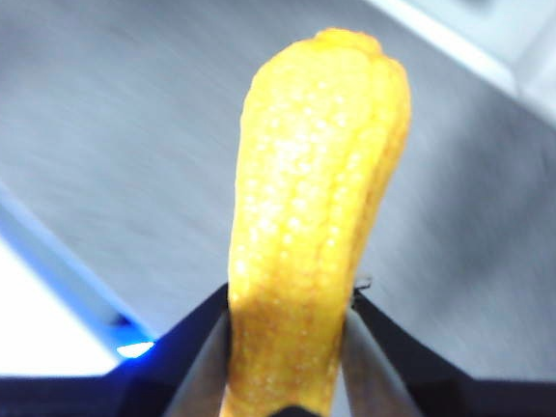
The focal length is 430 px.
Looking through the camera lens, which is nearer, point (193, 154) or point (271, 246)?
point (271, 246)

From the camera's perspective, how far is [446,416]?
0.064 metres

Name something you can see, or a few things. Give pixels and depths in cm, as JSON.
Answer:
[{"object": "corn", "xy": [314, 212], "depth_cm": 9.2}]

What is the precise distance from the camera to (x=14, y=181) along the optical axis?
1.074 ft

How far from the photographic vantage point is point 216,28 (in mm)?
309

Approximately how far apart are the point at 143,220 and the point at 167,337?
224 millimetres

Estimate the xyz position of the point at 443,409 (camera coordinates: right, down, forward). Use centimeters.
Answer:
(2.5, 3.0, 6.5)

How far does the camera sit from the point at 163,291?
0.301m

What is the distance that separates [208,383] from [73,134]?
276 millimetres

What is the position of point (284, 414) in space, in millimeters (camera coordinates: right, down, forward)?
(1, 44, 93)

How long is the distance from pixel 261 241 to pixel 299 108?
3.0 cm

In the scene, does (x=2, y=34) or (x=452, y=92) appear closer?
(x=452, y=92)

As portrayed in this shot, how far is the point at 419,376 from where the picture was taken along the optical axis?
3.19 inches

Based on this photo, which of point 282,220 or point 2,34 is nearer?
point 282,220

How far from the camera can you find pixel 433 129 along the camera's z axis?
0.916 feet

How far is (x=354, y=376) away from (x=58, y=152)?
0.292 metres

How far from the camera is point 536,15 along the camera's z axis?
0.203m

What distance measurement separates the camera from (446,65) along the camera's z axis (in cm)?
28.0
